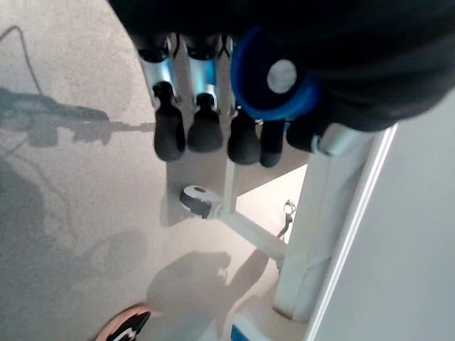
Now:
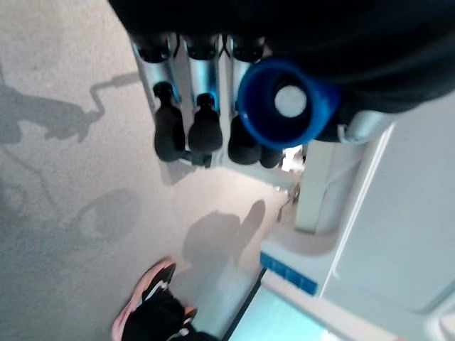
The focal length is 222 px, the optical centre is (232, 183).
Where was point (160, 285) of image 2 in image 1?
[127, 333]
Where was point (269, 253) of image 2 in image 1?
[240, 329]
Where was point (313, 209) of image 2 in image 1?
[291, 292]
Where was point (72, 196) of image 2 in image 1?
[74, 221]
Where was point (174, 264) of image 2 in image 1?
[149, 313]
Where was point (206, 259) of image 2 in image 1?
[183, 314]
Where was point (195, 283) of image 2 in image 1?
[164, 339]
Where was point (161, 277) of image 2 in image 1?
[131, 324]
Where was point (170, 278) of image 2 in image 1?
[140, 327]
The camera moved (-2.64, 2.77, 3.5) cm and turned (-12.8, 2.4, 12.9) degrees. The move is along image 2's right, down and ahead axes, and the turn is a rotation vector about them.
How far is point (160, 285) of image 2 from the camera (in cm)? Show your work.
Match in image 1: (127, 333)
Lens distortion: small
Corrected for the turn = (127, 333) rotated by (12.8, -2.4, -12.9) degrees = (156, 289)
Disparity in x = 156 - 160 = -4 px, too small to triangulate
Depth by eye ≈ 80.5 cm
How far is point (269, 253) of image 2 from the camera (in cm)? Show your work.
Match in image 1: (240, 329)
Lens distortion: small
Corrected for the turn = (240, 329) rotated by (12.8, -2.4, -12.9) degrees = (254, 262)
Disparity in x = 254 - 269 = -15 px
Pixels from centre = 254 - 232 = 22 px
Depth = (focal length × move right - pixels from centre × move ahead) / disparity = (222 × (-2.64) - 22 × 3.5) / (-15) = (-586.08 - 77) / (-15) = -663.08 / (-15) = 44.2 cm
